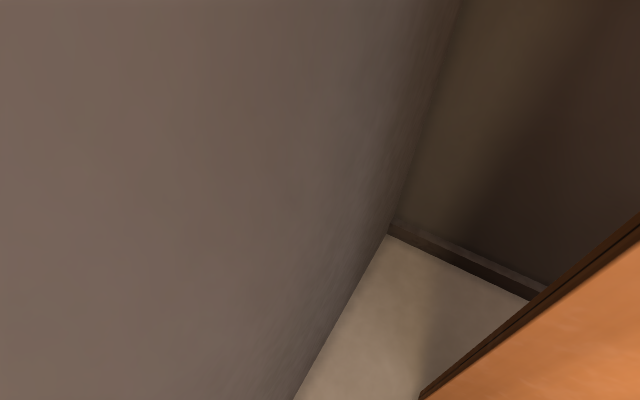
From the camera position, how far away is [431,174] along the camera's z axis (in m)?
1.20

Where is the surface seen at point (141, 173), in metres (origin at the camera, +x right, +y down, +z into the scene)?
(-0.097, -0.014, 0.186)

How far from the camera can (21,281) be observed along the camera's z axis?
5.99 inches

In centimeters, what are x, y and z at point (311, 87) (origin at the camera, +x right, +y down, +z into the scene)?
(-0.8, -10.4, 31.7)

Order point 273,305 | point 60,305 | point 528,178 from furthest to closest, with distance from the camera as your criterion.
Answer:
point 528,178
point 273,305
point 60,305

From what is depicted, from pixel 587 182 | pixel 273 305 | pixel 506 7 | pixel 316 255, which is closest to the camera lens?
pixel 273 305

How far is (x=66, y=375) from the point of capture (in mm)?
199

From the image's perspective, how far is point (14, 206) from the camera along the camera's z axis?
0.449ft

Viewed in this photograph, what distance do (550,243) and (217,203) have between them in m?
1.23

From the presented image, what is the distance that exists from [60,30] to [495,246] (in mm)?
1390

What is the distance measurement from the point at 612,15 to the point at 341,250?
2.416 feet

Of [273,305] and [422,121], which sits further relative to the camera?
[422,121]

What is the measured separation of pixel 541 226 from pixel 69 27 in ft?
4.22

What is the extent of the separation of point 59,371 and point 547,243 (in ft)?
4.32

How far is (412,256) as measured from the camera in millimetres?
1427

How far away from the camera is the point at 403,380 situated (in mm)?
1123

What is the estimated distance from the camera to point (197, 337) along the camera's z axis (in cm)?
32.4

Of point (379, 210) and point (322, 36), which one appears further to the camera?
point (379, 210)

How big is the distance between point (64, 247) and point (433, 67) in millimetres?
844

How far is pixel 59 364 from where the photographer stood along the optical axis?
0.19 metres

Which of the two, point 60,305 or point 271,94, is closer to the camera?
point 60,305

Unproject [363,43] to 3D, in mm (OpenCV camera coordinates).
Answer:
(49, -175, 382)

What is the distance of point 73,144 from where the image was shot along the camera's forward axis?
0.15m
